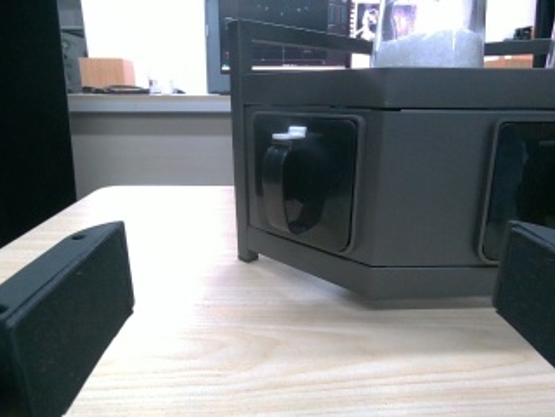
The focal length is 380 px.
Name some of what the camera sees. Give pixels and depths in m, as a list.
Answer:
- tray (427, 172): 0.208 m

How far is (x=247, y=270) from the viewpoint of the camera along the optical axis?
0.305 metres

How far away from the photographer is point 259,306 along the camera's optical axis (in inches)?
9.95

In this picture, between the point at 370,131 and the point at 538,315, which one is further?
the point at 370,131

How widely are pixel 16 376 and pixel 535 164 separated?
9.62 inches

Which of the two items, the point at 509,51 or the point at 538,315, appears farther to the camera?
the point at 509,51

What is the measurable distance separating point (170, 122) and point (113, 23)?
3.316 m

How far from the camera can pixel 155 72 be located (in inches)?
158.52

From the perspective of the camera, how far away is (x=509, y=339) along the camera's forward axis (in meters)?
0.215

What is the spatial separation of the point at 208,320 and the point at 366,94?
6.39 inches

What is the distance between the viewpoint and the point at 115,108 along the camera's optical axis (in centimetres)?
154.0

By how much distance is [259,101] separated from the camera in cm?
25.4

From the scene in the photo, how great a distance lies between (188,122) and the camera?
1.580 metres

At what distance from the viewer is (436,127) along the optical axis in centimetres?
20.2

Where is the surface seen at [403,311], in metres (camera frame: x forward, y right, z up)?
(0.247, 0.082, -0.068)

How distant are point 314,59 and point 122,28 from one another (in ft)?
10.415

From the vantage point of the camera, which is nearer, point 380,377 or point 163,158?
point 380,377

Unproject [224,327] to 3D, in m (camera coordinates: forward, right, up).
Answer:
(0.228, -0.032, -0.072)
